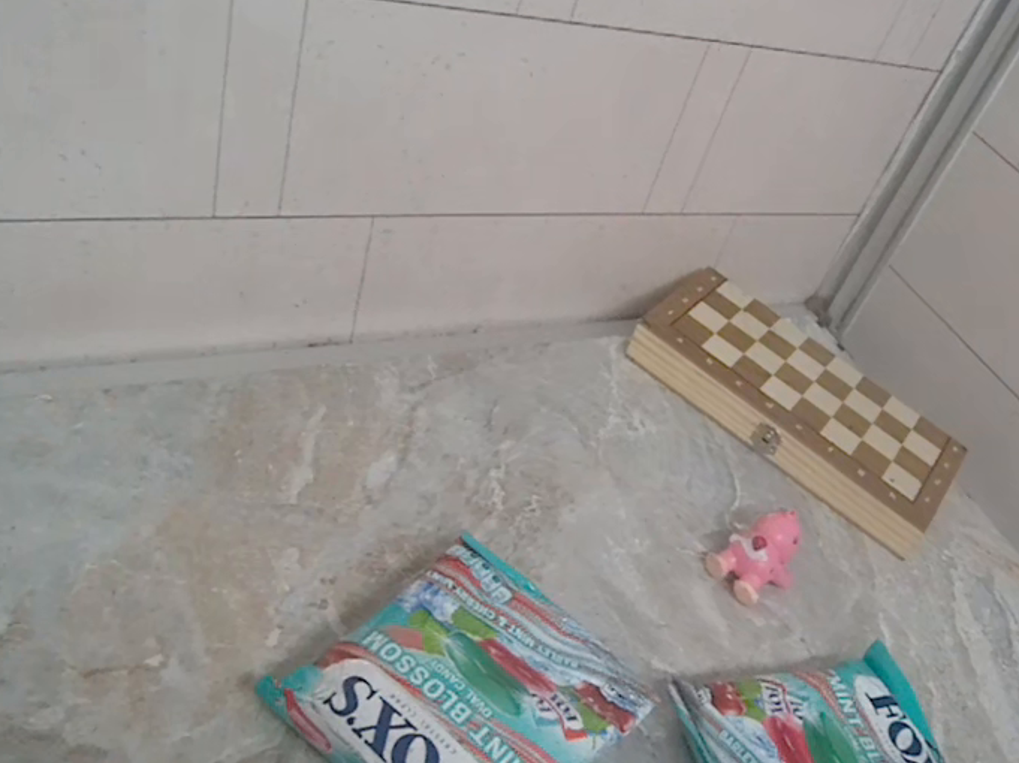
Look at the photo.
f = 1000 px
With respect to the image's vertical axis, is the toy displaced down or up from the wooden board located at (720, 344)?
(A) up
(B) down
B
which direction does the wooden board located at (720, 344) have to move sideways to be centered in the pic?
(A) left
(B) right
A
